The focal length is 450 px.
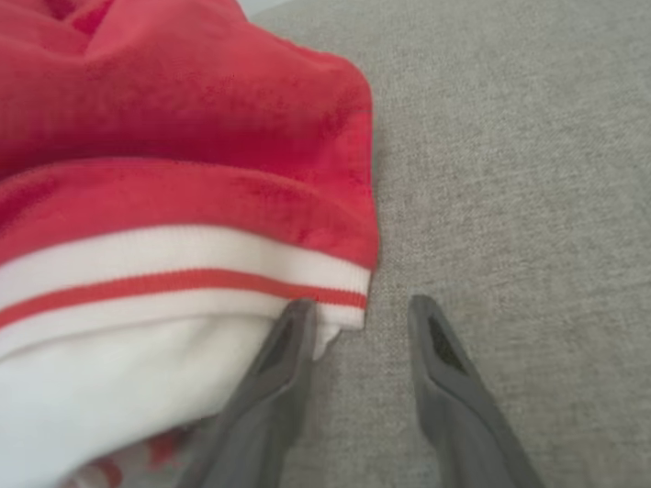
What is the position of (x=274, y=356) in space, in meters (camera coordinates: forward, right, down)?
(0.090, -0.010, 0.023)

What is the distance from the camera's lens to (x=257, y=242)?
0.10 meters

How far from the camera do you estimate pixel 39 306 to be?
78 mm

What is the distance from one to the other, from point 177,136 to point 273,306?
0.141ft

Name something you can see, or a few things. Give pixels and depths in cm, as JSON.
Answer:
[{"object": "white hem", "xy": [64, 300], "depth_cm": 7.9}]

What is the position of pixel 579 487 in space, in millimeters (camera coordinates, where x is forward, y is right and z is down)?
(67, 43, 41)

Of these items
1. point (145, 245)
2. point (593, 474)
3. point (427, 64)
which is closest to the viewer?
point (593, 474)

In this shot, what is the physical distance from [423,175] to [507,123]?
0.093ft

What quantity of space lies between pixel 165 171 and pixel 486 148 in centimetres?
8.2

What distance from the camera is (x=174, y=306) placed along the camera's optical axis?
3.42 inches

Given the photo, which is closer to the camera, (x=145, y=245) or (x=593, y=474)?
(x=593, y=474)

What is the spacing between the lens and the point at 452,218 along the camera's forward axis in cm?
11.2

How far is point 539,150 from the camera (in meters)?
0.12

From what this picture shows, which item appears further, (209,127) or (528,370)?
(209,127)

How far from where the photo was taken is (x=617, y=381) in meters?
0.07

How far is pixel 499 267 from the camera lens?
0.10 meters

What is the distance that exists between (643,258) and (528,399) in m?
0.04

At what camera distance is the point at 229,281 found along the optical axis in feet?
0.31
